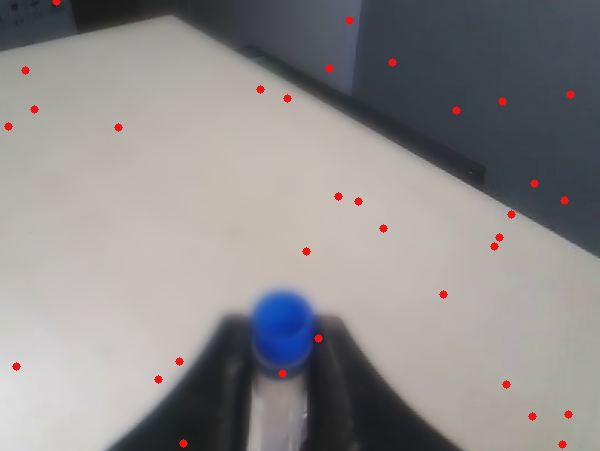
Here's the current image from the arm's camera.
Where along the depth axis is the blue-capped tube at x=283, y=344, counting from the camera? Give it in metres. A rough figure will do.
0.11 meters.
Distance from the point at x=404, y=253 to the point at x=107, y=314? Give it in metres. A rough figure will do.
0.21 meters.
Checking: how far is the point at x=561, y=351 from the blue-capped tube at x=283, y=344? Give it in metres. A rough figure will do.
0.29 meters.
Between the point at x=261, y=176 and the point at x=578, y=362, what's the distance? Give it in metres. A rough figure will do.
0.26 meters.
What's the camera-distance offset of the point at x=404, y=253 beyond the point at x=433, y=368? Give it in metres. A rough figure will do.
0.07 meters.
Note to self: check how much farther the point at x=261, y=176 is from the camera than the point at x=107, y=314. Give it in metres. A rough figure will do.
0.12 meters.
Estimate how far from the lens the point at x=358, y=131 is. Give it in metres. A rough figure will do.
0.53 meters.
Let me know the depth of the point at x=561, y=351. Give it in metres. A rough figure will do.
0.34 meters.
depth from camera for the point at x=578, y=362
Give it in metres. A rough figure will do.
0.34 meters.
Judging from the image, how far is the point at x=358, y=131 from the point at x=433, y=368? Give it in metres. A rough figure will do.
0.27 meters.
